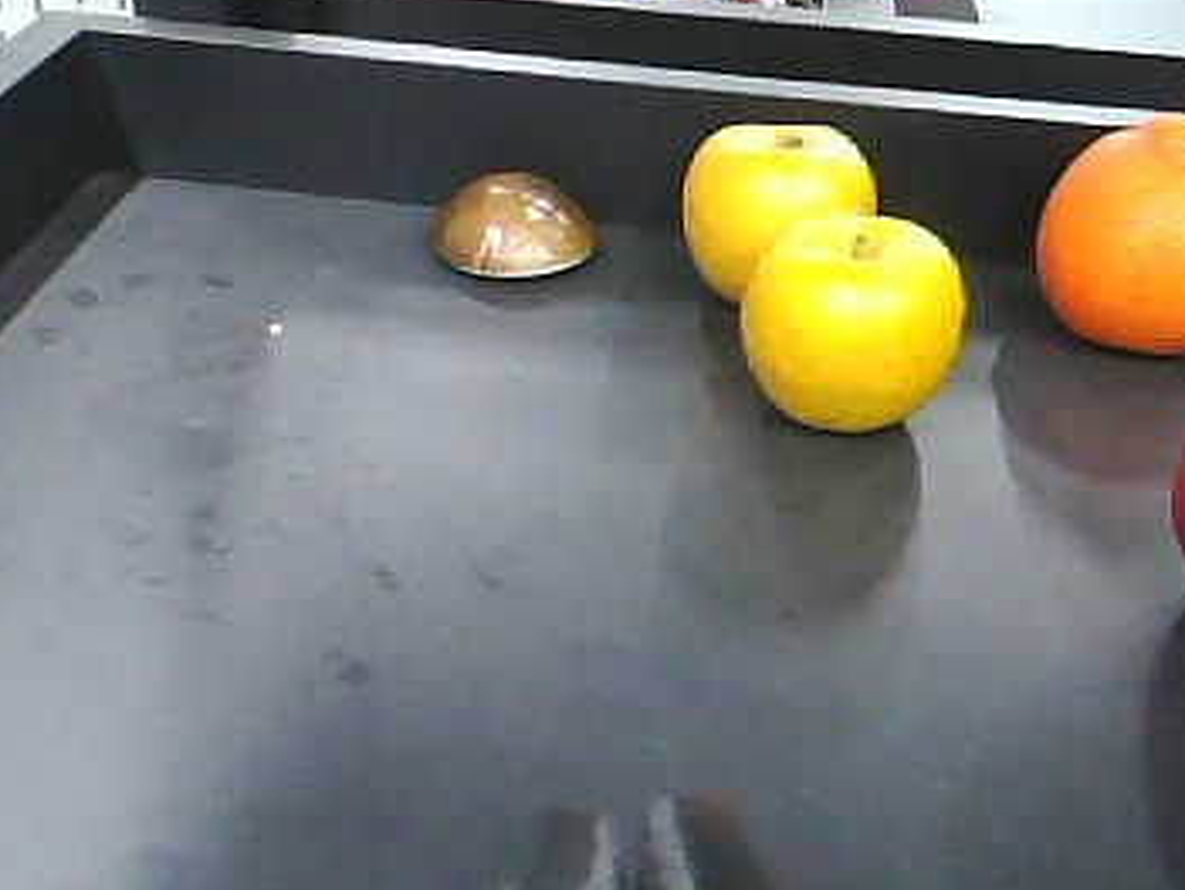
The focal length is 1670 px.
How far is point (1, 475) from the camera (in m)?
0.573
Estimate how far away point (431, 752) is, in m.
0.467
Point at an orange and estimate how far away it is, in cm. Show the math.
Location: (1159, 218)
Edges: (1157, 116), (1157, 353)
Apparent size = 353 - 116 = 237 px
Real size ≈ 9.7 cm
Distance from the camera = focal length × real size / apparent size = 1670 × 9.7 / 237 = 68.4 cm
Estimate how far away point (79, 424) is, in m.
0.607
